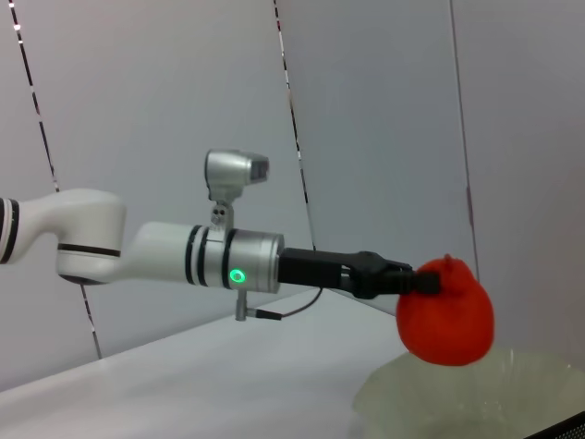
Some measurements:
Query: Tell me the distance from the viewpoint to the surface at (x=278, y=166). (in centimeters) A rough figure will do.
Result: 99 centimeters
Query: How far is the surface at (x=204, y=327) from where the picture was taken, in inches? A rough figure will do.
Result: 37 inches
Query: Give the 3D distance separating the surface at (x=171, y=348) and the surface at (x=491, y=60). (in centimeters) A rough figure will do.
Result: 61 centimeters
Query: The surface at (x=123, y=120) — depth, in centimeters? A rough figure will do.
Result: 87 centimeters
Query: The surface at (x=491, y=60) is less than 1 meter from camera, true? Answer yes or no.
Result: Yes
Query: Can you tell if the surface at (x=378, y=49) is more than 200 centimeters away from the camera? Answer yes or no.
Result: No
